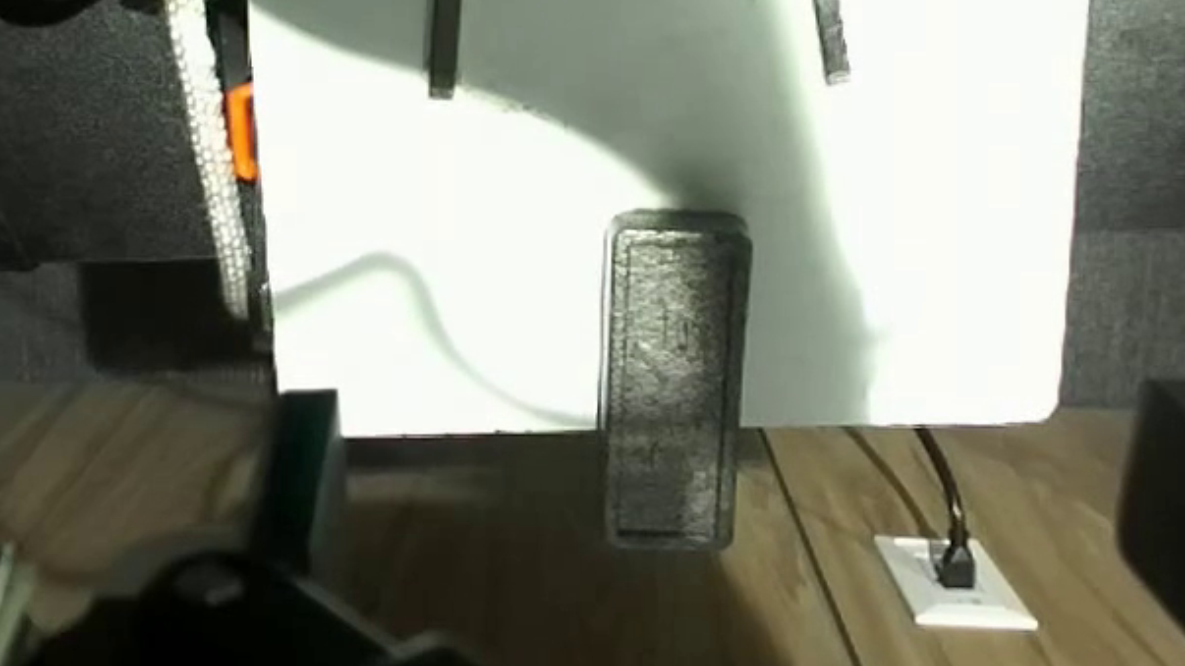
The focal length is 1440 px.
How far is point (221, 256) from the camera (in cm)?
58.5
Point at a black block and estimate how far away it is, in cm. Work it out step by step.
Pixel: (677, 378)
Opposite edges: (661, 548), (681, 211)
Span in pixels = √((681 − 661)² + (548 − 211)²) = 338 px
Physical span ≈ 13.2 cm
Distance from the camera = focal length × physical span ÷ span in pixels = 1440 × 13.2 ÷ 338 = 56.2 cm
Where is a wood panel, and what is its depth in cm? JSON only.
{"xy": [486, 543], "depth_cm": 118.0}
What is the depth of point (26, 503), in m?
1.259
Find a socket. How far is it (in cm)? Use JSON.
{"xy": [991, 604], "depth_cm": 108.2}
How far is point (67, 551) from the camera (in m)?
1.168
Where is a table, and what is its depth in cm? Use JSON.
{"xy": [407, 189], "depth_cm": 55.0}
